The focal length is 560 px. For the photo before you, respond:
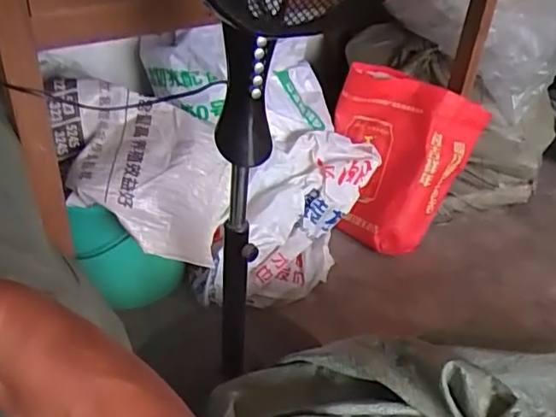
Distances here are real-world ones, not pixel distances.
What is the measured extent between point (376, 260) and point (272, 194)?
332mm

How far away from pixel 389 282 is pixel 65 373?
1008mm

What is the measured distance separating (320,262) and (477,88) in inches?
21.59

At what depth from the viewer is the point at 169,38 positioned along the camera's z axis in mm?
1127

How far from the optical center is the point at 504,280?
1.30 m

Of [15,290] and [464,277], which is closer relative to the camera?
[15,290]

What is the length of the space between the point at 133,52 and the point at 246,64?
704mm

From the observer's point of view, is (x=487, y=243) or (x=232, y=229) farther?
(x=487, y=243)

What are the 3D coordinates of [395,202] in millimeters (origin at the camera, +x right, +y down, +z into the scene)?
(270, -15, 1288)

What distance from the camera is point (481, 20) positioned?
1148mm

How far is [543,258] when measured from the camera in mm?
1371

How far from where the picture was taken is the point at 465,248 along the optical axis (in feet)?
4.59

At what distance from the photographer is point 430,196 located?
1315 millimetres

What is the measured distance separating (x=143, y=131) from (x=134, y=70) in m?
0.29

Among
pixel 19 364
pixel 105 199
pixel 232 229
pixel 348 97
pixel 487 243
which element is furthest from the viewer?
pixel 487 243

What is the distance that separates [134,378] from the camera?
13.50 inches

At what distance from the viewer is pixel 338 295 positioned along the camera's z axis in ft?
4.02

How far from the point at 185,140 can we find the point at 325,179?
0.34 meters

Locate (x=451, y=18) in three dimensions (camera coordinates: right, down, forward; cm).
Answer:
(39.4, -43.2, 127.7)

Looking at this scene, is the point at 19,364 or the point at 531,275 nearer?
the point at 19,364

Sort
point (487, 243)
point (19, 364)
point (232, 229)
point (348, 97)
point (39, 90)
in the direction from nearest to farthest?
point (19, 364), point (39, 90), point (232, 229), point (348, 97), point (487, 243)

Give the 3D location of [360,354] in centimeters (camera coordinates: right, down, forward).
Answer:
(12.5, 22.0, 84.8)

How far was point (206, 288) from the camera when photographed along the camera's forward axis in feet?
3.81
